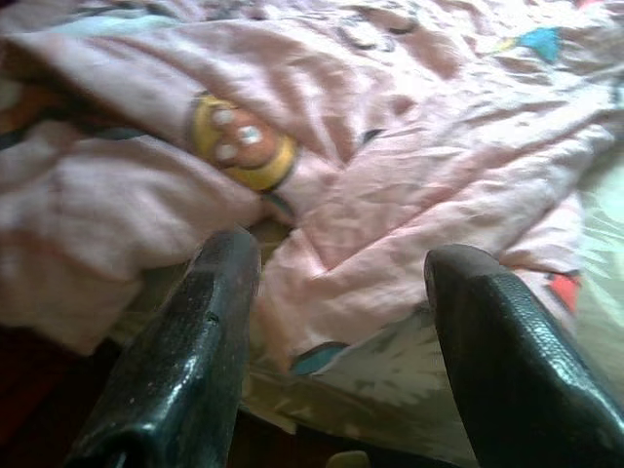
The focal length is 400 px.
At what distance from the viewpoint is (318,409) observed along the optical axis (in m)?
0.33

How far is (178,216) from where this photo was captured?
0.753 ft

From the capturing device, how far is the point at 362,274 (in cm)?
22.1

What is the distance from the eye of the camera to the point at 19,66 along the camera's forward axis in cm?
23.0

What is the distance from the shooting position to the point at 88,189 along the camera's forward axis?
21.9 centimetres

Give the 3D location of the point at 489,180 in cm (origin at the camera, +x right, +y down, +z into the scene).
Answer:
(10.7, -3.3, 24.7)

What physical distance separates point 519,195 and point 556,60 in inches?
5.73

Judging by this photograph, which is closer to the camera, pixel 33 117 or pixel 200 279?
pixel 200 279

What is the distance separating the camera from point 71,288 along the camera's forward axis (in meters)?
0.22

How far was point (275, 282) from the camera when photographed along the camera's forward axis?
22.8 cm

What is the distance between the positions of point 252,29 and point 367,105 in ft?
0.32

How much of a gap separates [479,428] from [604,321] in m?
0.26

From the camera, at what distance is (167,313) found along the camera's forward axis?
64 millimetres

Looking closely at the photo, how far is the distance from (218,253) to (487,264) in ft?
0.18

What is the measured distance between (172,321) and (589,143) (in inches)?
12.81

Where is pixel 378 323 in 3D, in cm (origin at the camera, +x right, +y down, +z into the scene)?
(3.3, 4.9, 21.7)

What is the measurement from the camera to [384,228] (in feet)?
0.76

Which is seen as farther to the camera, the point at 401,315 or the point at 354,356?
the point at 354,356

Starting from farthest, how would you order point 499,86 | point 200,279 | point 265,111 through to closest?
point 499,86, point 265,111, point 200,279

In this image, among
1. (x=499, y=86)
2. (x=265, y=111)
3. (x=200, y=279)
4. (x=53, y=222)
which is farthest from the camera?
(x=499, y=86)

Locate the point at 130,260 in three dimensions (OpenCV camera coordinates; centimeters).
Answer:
(-10.6, 1.5, 22.1)

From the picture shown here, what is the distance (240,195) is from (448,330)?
0.573 feet

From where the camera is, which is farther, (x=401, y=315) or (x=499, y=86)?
(x=499, y=86)
